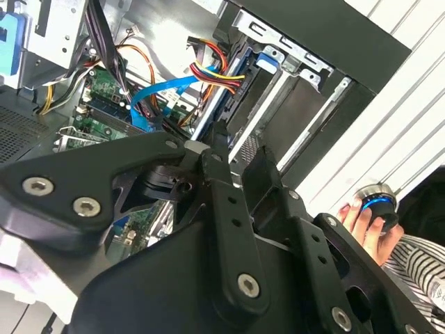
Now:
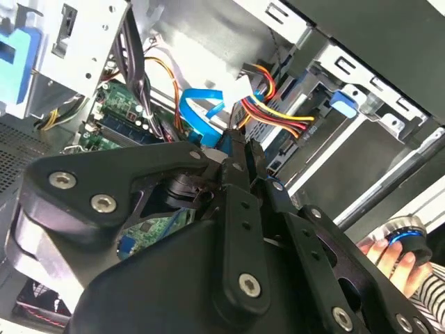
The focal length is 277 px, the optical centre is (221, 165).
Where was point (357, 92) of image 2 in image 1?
[276, 52]
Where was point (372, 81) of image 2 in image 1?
[281, 40]
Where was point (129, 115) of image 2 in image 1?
[114, 98]
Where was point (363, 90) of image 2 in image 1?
[280, 49]
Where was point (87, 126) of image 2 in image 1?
[78, 108]
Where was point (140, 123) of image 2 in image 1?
[124, 104]
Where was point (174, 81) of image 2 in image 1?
[149, 65]
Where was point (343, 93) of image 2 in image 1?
[266, 54]
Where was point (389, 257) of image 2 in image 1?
[362, 223]
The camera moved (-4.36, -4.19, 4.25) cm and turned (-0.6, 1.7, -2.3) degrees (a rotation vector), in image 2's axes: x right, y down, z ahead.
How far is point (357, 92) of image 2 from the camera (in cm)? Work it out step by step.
Match in image 1: (276, 52)
Lens distortion: small
Without the rotation = (276, 52) rotated by (0.6, -1.7, 2.3) degrees = (272, 51)
Parallax in x = 272 - 357 = -85 px
Pixels from centre = 272 - 221 = 51 px
Depth = (focal length × move right - pixels from centre × move ahead) / parallax = (277 × (-4.36) - 51 × 4.25) / (-85) = (-1207.72 - 216.75) / (-85) = -1424.47 / (-85) = 16.8 cm
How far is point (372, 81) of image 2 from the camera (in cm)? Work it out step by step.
Match in image 1: (281, 40)
Lens distortion: small
Without the rotation = (281, 40) rotated by (0.6, -1.7, 2.3) degrees = (278, 40)
Parallax in x = 278 - 372 = -94 px
Pixels from centre = 278 - 221 = 57 px
Depth = (focal length × move right - pixels from centre × move ahead) / parallax = (277 × (-4.36) - 57 × 4.25) / (-94) = (-1207.72 - 242.25) / (-94) = -1449.97 / (-94) = 15.4 cm
